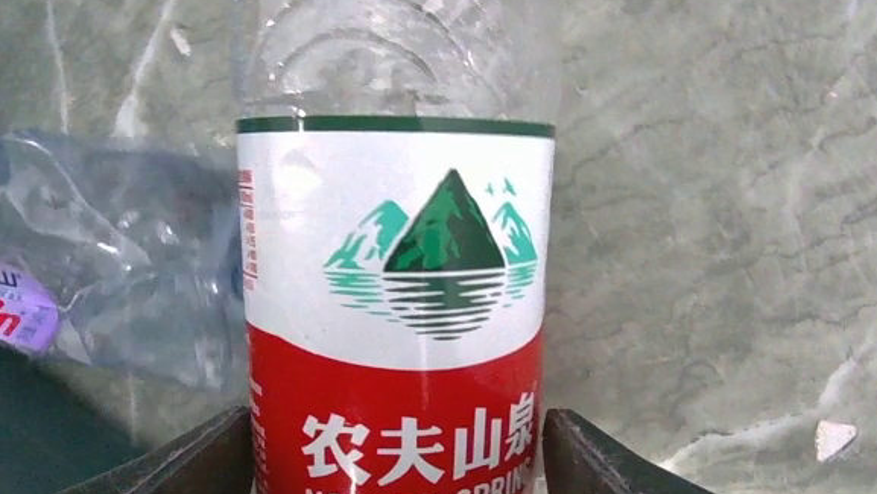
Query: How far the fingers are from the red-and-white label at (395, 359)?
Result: I'd put it at 4.4 cm.
